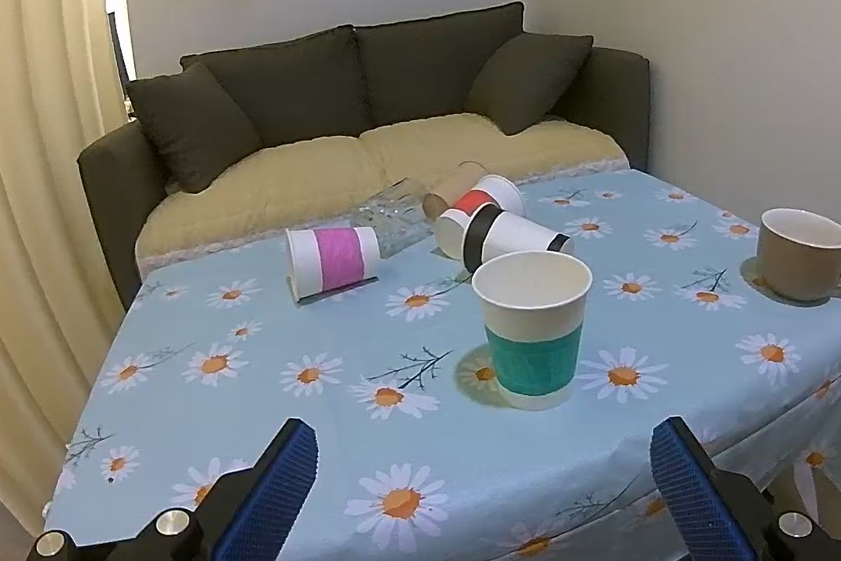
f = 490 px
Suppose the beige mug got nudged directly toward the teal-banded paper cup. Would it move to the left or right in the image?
left

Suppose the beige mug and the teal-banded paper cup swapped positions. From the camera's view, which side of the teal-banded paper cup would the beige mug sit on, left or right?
left

